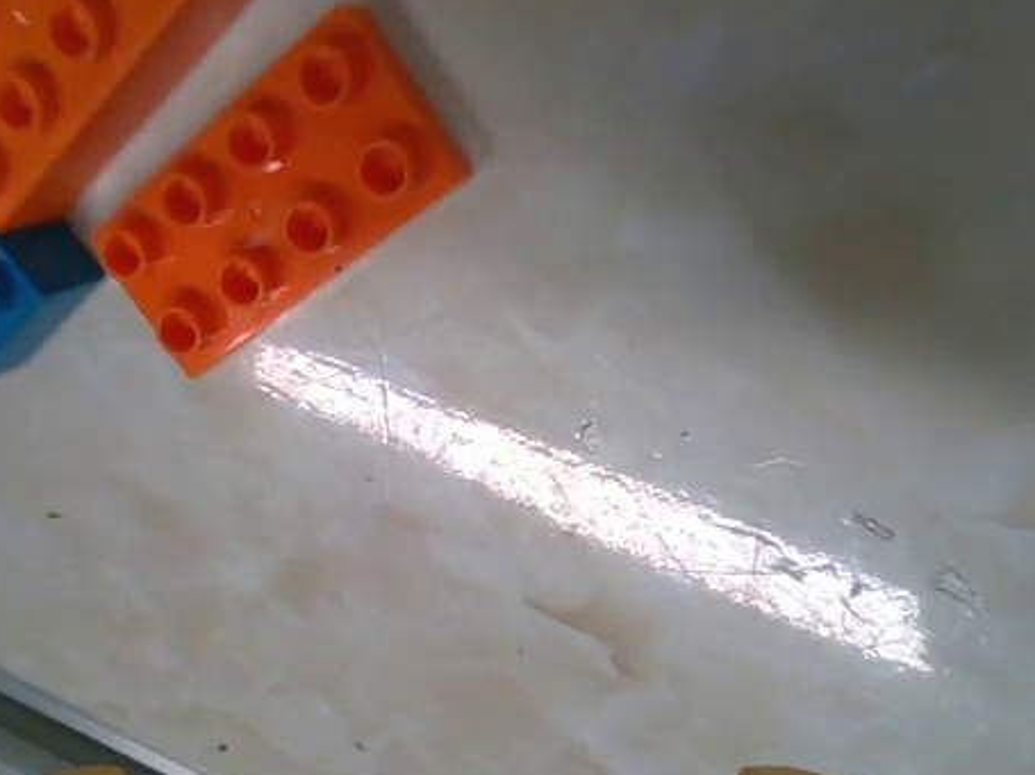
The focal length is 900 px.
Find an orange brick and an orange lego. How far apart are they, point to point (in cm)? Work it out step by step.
Orange brick: at (330, 151), depth ~ 14.0 cm
Orange lego: at (53, 30), depth ~ 13.4 cm
Gap across the image ~ 4.4 cm
Depth gap = 14.0 - 13.4 = 0.6 cm
Total distance = sqrt(gap across the image**2 + depth gap**2) = sqrt(4.4**2 + 0.6**2) = 4.4 cm
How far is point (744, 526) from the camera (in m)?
0.15
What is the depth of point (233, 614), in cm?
19.8
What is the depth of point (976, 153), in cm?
12.4
